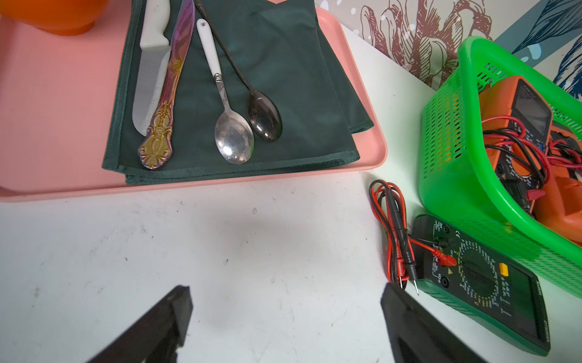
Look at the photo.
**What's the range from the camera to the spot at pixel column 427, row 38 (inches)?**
Roughly 14.7 inches.

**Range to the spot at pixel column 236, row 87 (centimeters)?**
Roughly 23.0 centimeters.

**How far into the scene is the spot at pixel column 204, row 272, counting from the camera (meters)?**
Roughly 0.166 meters.

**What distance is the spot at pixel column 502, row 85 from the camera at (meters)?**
Roughly 0.247 meters.

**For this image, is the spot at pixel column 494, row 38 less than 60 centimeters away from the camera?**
Yes.

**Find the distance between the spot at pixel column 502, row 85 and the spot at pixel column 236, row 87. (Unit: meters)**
Roughly 0.319 meters.

